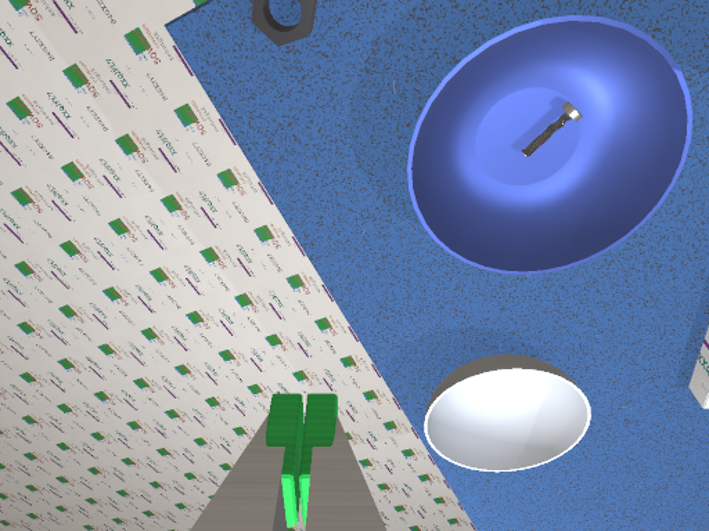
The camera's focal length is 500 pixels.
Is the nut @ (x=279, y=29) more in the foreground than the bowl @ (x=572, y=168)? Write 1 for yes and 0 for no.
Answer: 1
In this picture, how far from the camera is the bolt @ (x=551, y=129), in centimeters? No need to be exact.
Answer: 37 centimeters
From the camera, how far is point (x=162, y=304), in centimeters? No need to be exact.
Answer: 173 centimeters
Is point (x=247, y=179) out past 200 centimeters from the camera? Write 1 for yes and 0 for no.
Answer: 0
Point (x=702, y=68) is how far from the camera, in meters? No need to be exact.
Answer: 0.35 meters
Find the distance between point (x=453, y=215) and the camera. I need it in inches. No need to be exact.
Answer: 16 inches
